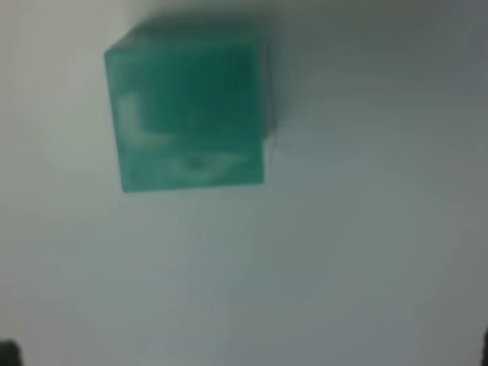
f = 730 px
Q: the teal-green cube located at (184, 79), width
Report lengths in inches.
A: Something like 1.6 in.
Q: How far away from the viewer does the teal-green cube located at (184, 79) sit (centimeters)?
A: About 19.4 cm.
